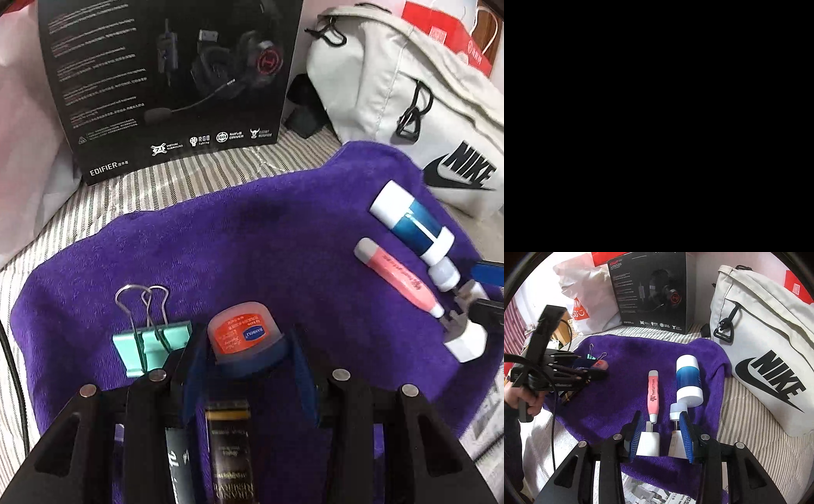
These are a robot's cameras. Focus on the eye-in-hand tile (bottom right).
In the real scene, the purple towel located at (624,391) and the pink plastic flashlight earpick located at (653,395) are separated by 55 mm, point to point.
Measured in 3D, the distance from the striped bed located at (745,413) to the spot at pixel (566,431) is 317 mm.
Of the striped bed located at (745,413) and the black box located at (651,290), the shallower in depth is the striped bed.
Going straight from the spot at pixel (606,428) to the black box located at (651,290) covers 297 mm.
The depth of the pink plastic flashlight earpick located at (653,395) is 170 mm.
